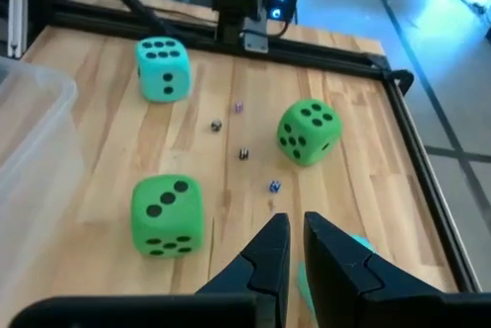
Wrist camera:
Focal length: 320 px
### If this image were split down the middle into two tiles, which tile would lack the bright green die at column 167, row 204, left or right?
right

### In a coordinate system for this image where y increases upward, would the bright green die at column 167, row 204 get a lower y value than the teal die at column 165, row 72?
yes

